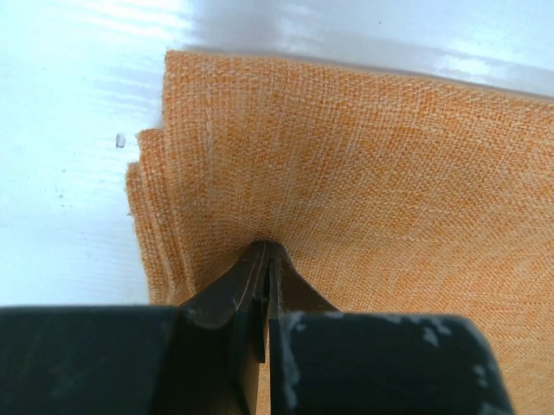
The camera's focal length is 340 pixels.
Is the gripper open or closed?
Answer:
The gripper looks closed, with its dark fingertips together.
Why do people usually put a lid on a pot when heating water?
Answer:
A lid keeps the heat in, so the water boils faster.
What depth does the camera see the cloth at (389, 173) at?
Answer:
The image puts the cloth at (389, 173) at a depth of 13.1 cm.
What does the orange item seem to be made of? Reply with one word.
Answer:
Fabric
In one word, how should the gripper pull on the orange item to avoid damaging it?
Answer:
Gently
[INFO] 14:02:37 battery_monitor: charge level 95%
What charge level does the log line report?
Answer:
95%
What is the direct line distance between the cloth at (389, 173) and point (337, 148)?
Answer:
The segment joining the cloth at (389, 173) and point (337, 148) has a length of 2.4 cm.
